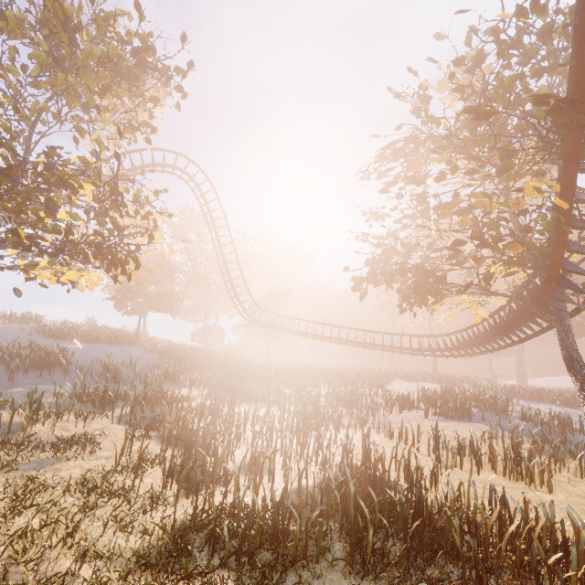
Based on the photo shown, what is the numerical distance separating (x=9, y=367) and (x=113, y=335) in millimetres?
23456

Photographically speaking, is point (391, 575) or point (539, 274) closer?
point (391, 575)

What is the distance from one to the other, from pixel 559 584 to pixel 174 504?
25.7 feet

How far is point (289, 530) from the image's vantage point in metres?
5.91

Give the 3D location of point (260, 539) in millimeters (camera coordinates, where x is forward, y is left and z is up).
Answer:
(6055, 653, -5118)

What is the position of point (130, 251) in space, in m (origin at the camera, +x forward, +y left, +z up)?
(9.94, 5.51, 1.38)

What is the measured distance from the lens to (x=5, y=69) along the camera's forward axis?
9.16 meters

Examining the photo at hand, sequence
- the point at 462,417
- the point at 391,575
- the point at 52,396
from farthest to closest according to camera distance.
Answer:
the point at 462,417
the point at 52,396
the point at 391,575

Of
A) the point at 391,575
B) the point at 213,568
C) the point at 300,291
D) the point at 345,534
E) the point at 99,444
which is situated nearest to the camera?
the point at 213,568

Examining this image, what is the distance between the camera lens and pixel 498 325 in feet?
59.6

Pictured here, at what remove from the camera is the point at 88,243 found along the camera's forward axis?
35.9 ft

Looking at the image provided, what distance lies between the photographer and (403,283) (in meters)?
14.2

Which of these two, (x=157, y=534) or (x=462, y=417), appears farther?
(x=462, y=417)

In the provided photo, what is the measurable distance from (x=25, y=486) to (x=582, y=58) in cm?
1681

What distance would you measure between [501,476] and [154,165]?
3160 centimetres

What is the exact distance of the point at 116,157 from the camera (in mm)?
8688

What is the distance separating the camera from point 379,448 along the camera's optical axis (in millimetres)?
12102

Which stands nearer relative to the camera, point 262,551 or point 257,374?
point 262,551

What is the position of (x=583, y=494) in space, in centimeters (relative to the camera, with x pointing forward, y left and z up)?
(947, -942, -655)

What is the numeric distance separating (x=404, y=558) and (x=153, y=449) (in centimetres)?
818

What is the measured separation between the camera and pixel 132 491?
290 inches

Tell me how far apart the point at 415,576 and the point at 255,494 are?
3.31m

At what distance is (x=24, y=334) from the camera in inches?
1211
